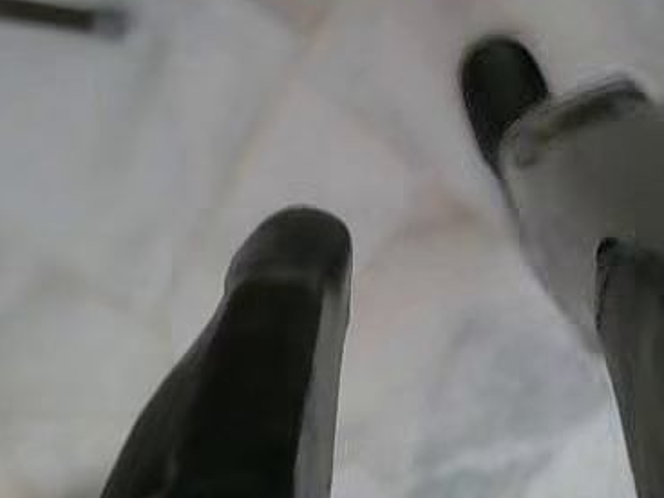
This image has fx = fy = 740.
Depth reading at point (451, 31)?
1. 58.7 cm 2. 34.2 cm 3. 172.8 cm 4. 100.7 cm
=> 1
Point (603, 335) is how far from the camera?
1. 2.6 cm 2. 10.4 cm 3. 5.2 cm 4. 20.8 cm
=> 2
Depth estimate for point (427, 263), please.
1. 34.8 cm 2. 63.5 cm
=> 2
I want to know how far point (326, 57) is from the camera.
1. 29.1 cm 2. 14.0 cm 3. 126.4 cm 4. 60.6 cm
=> 4
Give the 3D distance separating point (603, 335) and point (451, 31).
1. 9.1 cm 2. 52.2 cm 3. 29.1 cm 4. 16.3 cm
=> 2
